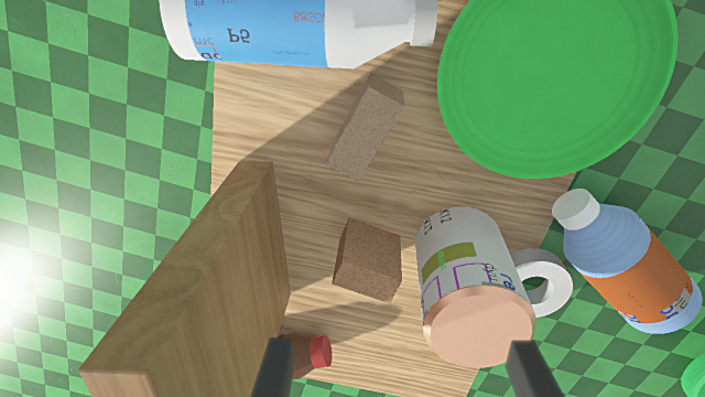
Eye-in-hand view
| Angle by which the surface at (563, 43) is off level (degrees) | 0 deg |
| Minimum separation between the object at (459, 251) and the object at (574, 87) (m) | 0.039 meters |
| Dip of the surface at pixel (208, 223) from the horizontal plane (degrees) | 90 deg |
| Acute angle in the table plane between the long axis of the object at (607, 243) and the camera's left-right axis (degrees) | 44 deg |
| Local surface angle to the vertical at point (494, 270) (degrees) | 0 deg |
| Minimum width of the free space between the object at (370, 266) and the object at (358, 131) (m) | 0.056 meters |
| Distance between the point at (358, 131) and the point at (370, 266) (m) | 0.104 meters |
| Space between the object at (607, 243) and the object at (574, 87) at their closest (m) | 0.013 meters |
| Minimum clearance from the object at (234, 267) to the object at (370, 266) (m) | 0.052 meters |
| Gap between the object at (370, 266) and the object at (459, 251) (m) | 0.013 meters |
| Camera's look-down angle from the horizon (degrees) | 61 deg |
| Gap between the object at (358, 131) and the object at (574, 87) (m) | 0.024 meters |
